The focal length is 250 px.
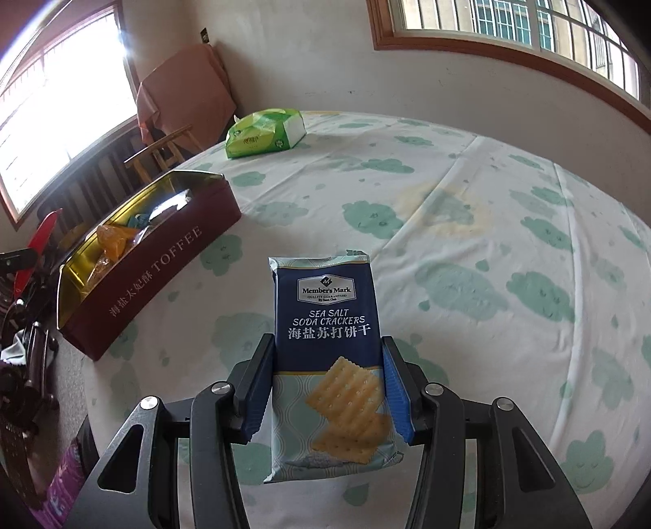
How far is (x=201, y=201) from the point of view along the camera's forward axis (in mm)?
212

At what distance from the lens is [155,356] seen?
15.6cm

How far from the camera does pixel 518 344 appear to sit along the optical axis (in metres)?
0.120

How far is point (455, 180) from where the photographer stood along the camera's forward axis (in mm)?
253

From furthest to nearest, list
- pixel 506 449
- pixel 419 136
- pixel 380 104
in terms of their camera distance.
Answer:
pixel 380 104 → pixel 419 136 → pixel 506 449

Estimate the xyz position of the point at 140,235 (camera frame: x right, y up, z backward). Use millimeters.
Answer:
(-233, 51, -247)

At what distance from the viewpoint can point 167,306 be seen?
18.9 centimetres

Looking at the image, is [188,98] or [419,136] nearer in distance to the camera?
[419,136]

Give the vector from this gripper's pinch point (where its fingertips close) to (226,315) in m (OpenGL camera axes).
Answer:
(-0.075, 0.007, -0.044)

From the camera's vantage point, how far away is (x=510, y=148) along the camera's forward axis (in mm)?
326

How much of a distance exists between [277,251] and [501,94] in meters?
1.108

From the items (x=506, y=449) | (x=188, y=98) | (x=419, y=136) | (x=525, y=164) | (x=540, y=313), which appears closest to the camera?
(x=506, y=449)

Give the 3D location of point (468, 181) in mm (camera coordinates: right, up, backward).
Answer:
(170, 113, -250)

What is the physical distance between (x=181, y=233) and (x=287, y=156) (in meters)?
0.232

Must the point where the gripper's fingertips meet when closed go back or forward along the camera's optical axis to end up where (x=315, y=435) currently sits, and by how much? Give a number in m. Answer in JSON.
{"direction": "back", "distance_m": 0.043}

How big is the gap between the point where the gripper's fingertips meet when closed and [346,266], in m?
0.044

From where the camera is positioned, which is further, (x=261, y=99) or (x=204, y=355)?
(x=261, y=99)

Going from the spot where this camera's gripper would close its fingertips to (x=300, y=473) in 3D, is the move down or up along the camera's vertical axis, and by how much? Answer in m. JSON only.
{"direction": "down", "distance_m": 0.041}

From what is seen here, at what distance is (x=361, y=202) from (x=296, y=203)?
0.229 feet

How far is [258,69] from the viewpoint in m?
1.379

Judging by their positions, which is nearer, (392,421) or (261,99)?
(392,421)

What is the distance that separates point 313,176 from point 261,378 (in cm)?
26.8

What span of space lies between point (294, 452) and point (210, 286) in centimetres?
15.6

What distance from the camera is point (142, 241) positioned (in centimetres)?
17.4

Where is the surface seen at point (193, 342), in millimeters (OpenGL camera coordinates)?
(-98, -49, -161)

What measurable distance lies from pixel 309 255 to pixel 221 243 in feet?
0.325

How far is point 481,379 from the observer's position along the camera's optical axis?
0.374 feet
